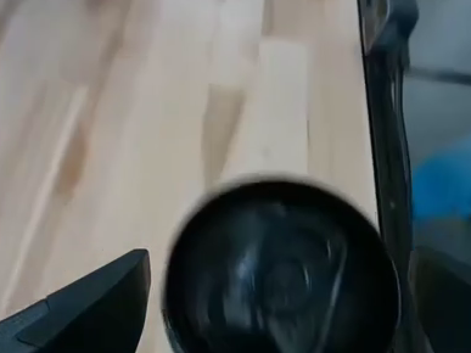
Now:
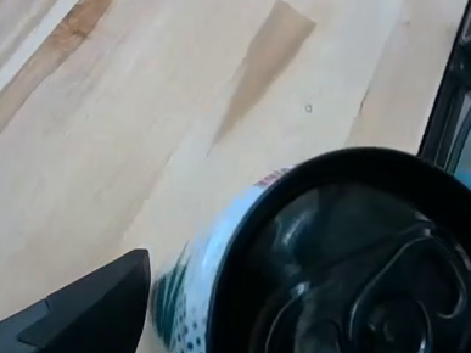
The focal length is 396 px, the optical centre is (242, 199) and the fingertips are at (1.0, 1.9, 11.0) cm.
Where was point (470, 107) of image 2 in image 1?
[394, 95]
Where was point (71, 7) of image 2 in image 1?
[61, 161]
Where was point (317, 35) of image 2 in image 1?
[250, 99]
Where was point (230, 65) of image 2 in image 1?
[193, 147]
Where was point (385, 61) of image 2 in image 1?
[312, 94]
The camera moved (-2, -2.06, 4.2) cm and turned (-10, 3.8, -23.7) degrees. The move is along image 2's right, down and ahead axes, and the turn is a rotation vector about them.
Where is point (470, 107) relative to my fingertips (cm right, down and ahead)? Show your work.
Same point in image 1: (394, 95)
Lens distortion: small
Without the rotation = (394, 95) rotated by (10, -3.8, 23.7) degrees = (415, 91)
Disparity in x = 415 − 470 = -55 px
Pixels from centre = 415 − 242 = 173 px
Depth = (focal length × move right − pixels from centre × move ahead) ÷ disparity = (396 × (-2) − 173 × 4.2) ÷ (-55) = (-792 − 726.6) ÷ (-55) = -1518.6 ÷ (-55) = 27.6 cm
Right of the camera ≈ 16.1 cm
Down from the camera ≈ -6.5 cm
Offset = (right, down, depth) − fingertips = (16.1, -6.5, 27.6) − (1.0, 1.9, 11.0) = (15.1, -8.4, 16.6) cm
If I closed now, would that point be between the fingertips? no
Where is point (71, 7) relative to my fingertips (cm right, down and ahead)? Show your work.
Same point in image 1: (61, 161)
Lens distortion: small
Without the rotation = (61, 161) rotated by (10, -3.8, 23.7) degrees = (67, 6)
Disparity in x = 67 − 71 = -4 px, too small to triangulate
Estimated depth ≈ 21.8 cm
Right of the camera ≈ -9.6 cm
Down from the camera ≈ -10.7 cm
Offset = (right, down, depth) − fingertips = (-9.6, -10.7, 21.8) − (1.0, 1.9, 11.0) = (-10.6, -12.6, 10.8) cm
If I closed now, would that point be between the fingertips? no
